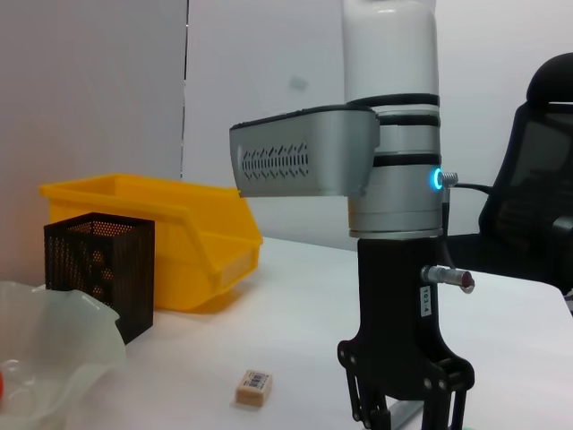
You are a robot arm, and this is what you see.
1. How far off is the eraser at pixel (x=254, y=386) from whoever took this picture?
16.8 in.
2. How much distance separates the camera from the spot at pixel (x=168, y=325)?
21.9 in.
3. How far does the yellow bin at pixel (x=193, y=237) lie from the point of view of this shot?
21.7 in.
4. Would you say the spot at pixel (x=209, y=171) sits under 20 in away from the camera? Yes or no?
No.
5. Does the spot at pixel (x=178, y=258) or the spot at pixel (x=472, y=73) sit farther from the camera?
The spot at pixel (x=472, y=73).
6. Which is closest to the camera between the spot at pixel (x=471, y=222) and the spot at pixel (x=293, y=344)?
The spot at pixel (x=293, y=344).
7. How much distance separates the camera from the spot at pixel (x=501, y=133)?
95.1 in.
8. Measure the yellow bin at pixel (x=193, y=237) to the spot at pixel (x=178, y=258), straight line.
1.3 in.
